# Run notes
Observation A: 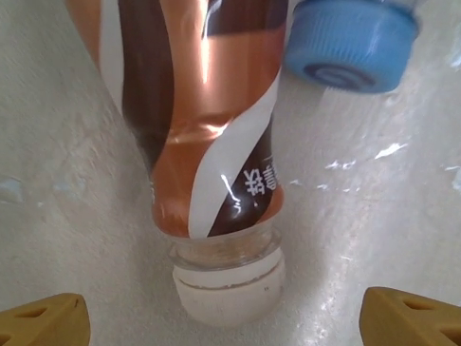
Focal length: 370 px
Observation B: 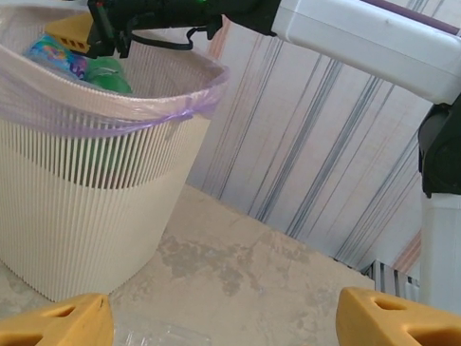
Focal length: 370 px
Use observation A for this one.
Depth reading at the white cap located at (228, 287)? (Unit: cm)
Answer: 9.5 centimeters.
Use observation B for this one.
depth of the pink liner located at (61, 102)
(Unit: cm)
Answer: 30.2 centimeters.
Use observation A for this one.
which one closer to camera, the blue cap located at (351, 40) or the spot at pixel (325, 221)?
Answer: The blue cap located at (351, 40).
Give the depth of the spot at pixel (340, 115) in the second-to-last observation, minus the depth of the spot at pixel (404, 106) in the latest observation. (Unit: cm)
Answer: -53.0 centimeters.
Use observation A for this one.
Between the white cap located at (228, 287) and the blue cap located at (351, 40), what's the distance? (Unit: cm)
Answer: 6.9 centimeters.
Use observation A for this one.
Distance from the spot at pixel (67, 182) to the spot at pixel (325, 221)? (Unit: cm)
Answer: 8.9 centimeters.
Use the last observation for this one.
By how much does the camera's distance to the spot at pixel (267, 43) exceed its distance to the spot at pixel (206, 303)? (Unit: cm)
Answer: 15.3 centimeters.
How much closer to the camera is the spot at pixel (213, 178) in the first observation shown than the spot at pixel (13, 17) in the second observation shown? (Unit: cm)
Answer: 30.5 centimeters.
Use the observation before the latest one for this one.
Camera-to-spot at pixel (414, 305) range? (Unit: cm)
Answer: 8.1 centimeters.
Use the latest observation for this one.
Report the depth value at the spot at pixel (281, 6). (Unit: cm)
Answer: 35.1 centimeters.
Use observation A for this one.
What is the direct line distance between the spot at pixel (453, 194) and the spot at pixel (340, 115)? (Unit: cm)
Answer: 4.9 centimeters.
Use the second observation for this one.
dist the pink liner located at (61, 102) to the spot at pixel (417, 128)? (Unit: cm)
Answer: 59.6 centimeters.
